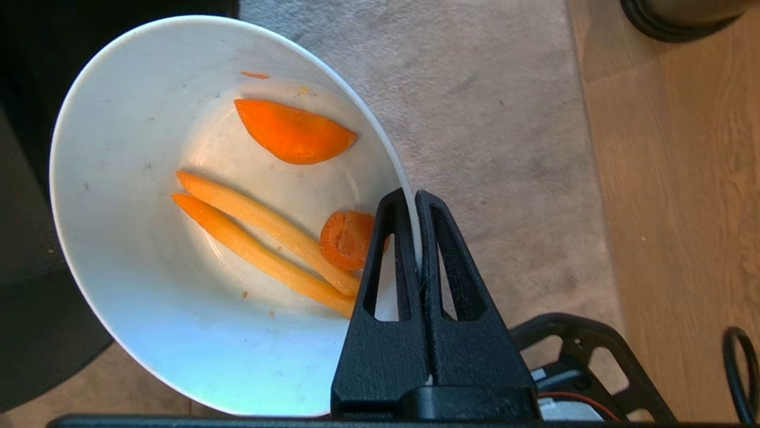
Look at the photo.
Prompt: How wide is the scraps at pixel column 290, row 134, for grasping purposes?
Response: 2.0 cm

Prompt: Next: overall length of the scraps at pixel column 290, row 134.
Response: 4.0 cm

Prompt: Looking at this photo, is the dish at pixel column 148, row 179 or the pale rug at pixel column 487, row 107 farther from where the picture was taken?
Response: The pale rug

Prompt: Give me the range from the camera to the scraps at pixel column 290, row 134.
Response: 13.9 cm

